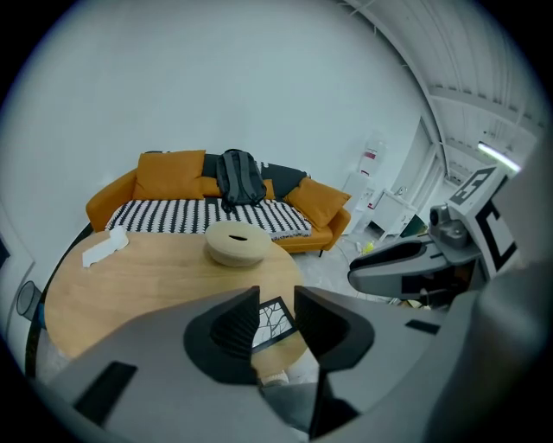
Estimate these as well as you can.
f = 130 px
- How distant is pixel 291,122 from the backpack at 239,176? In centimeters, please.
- 68.3 centimeters.
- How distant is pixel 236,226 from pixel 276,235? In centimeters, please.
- 36.2 centimeters.
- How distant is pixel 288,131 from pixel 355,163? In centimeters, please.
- 97.6 centimeters.
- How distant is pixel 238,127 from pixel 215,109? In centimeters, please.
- 22.8 centimeters.
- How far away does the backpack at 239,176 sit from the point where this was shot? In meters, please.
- 0.913 meters.
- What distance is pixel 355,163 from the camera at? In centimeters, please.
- 141.2 centimeters.
